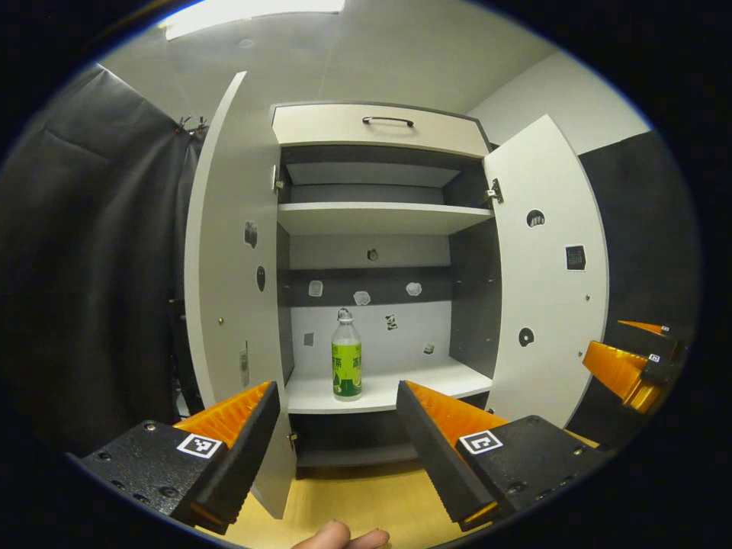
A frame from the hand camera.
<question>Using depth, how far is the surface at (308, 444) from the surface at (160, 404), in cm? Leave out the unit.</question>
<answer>46.3</answer>
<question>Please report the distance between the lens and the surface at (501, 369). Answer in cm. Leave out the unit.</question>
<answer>42.5</answer>
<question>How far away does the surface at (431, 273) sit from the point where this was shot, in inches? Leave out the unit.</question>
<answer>27.7</answer>
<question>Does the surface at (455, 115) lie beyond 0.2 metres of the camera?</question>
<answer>yes</answer>
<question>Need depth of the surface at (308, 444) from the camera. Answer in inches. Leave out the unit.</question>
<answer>18.1</answer>
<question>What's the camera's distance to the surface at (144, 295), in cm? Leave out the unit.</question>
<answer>45.9</answer>
